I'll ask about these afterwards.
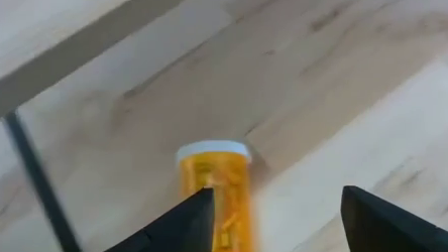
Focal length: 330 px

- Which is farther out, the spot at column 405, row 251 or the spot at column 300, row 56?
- the spot at column 300, row 56
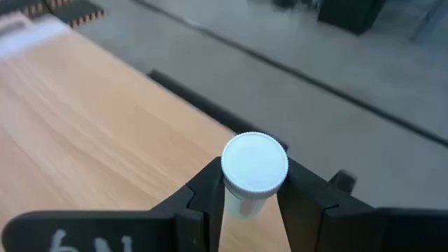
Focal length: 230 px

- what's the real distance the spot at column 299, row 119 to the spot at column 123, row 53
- approximately 1491 millimeters
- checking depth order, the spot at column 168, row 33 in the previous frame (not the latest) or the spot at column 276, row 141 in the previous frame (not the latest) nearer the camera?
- the spot at column 276, row 141 in the previous frame (not the latest)
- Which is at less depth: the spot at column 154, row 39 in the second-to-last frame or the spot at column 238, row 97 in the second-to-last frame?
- the spot at column 238, row 97 in the second-to-last frame
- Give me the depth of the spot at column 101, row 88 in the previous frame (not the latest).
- approximately 281 millimeters
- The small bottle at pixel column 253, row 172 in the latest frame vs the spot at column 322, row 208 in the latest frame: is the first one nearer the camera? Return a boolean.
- false
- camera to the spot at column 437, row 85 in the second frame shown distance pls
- approximately 1750 millimeters
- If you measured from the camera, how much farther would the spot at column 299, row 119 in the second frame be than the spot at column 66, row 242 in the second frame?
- approximately 1453 millimeters
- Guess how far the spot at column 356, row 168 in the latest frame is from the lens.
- approximately 1272 millimeters
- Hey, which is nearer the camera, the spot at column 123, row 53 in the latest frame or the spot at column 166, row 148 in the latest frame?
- the spot at column 166, row 148 in the latest frame
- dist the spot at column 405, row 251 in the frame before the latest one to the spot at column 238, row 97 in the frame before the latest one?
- approximately 194 millimeters
